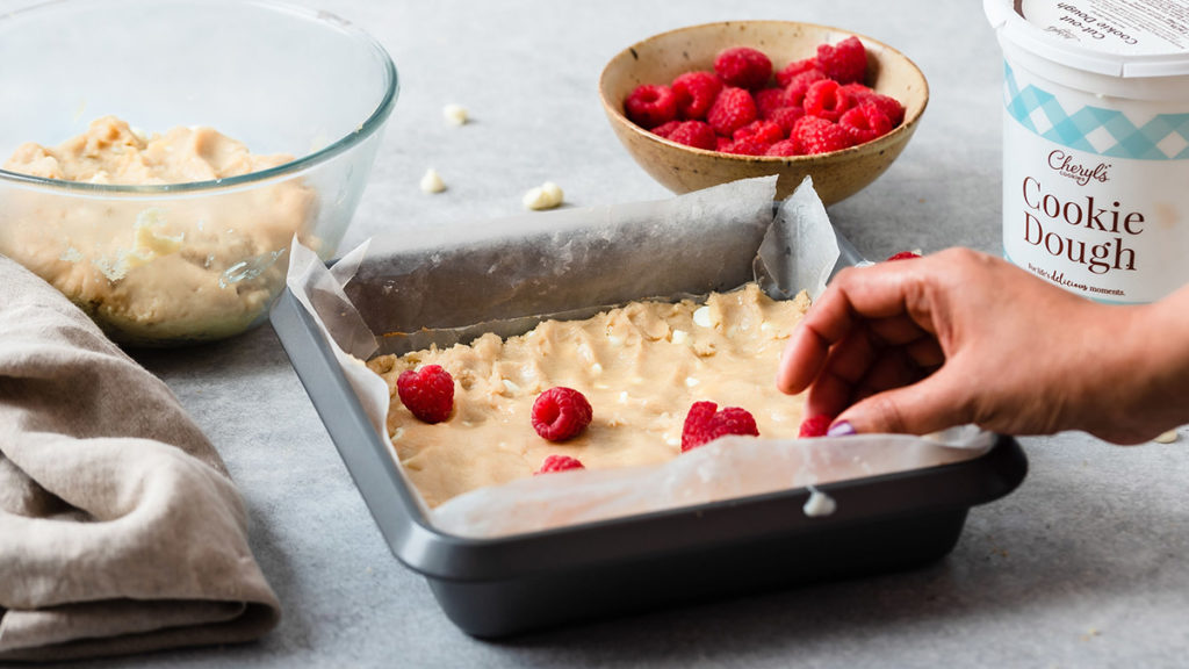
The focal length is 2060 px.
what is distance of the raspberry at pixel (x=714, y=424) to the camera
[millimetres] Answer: 710
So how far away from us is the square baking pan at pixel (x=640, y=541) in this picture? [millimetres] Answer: 639
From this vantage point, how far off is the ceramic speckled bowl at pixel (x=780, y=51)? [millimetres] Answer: 969
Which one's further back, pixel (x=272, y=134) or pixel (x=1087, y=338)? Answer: pixel (x=272, y=134)
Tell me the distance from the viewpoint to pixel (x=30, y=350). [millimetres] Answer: 725
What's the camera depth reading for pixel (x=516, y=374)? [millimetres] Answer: 782
